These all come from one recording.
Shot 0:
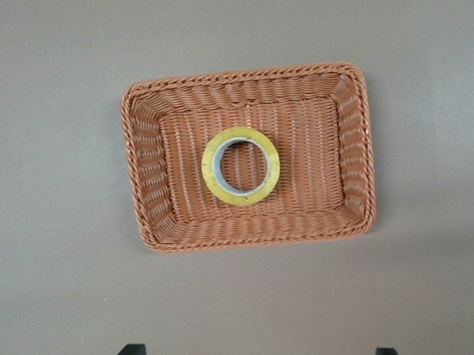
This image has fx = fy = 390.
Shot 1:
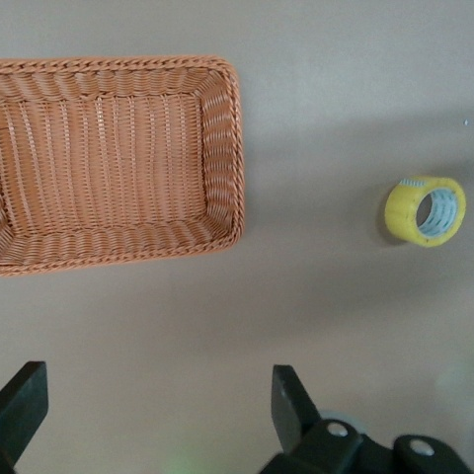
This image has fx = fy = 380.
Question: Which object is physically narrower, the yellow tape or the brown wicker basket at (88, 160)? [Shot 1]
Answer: the yellow tape

